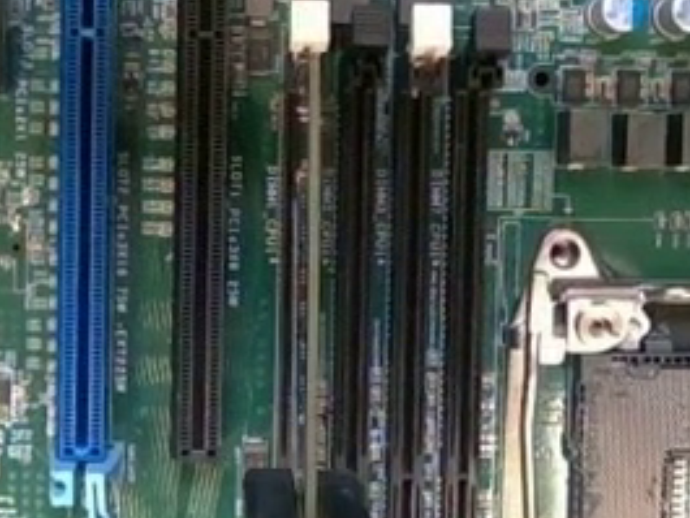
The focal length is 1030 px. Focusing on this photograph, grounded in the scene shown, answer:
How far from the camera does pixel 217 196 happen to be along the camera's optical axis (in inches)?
7.27

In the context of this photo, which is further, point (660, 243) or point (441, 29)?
point (660, 243)

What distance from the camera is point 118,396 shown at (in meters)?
0.189

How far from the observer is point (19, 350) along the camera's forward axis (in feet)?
0.609

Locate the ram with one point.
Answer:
[311, 235]

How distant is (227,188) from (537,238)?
0.058 meters

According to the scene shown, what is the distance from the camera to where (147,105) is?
0.603 feet

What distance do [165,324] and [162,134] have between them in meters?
0.035

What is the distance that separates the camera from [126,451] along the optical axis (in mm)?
190

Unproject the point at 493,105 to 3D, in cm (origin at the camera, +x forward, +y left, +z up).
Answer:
(19.3, -2.7, 2.9)

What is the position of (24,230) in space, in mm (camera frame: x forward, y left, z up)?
(184, 59, 5)

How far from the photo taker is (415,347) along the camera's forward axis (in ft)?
0.633

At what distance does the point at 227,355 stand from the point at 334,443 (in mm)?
25

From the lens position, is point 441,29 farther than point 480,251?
No

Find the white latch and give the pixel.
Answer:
(311, 24)

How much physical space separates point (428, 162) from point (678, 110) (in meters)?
0.048

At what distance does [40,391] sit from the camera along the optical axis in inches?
7.35

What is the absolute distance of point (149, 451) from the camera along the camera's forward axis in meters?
0.190
